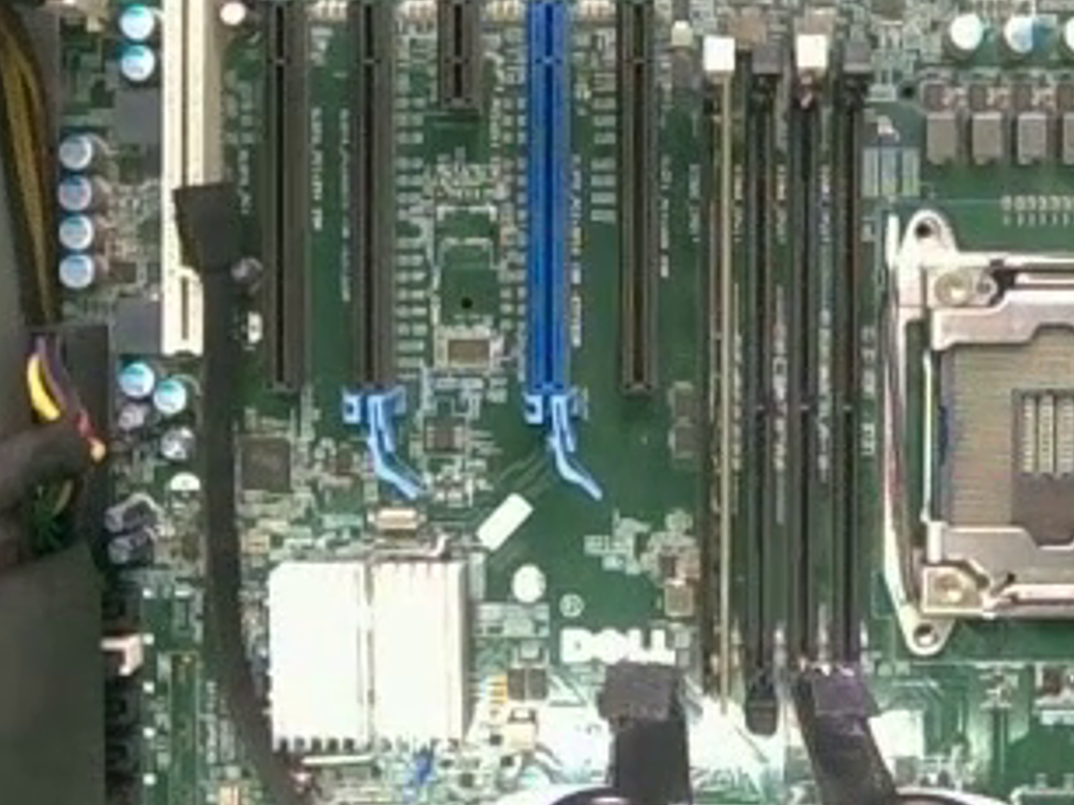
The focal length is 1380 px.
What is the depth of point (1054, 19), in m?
0.325
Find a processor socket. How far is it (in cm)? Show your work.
Location: (1047, 404)
Opposite edges: (1047, 253), (1047, 617)
Apparent span = 617 - 253 = 364 px
True span: about 8.5 cm
Distance from the camera = focal length * true span / apparent span = 1380 * 8.5 / 364 = 32.2 cm
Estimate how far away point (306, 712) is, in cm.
31.9
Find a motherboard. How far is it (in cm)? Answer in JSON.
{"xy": [743, 176], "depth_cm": 32.4}
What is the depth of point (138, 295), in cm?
32.7
